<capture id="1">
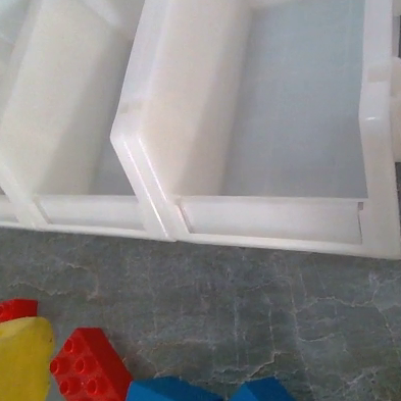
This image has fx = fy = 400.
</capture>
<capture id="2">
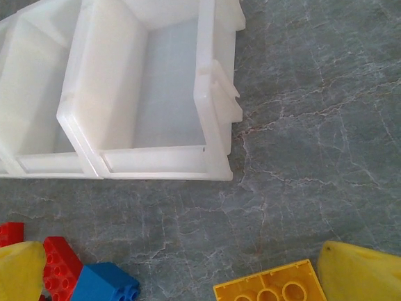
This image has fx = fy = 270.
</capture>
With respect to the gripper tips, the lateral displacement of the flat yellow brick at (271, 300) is 6cm right.
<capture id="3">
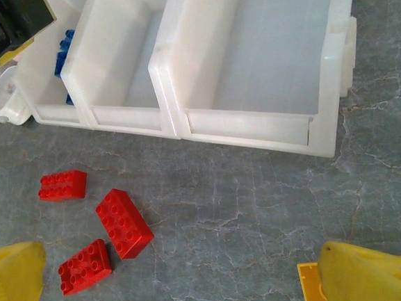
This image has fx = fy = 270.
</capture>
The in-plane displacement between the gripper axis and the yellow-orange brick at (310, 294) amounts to 8cm right and 8cm down.
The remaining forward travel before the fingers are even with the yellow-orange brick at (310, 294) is 4cm.
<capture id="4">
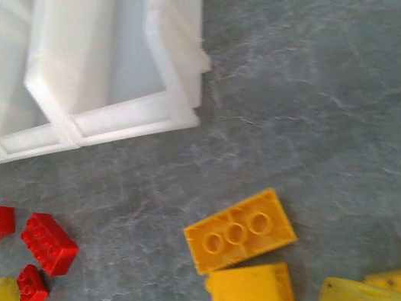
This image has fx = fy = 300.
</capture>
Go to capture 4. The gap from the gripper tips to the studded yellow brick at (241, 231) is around 10cm.
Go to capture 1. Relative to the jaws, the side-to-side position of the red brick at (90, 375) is 10cm left.
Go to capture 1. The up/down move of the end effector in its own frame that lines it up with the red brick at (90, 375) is 13cm down.
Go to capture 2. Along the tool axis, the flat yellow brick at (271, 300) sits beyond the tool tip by 4cm.
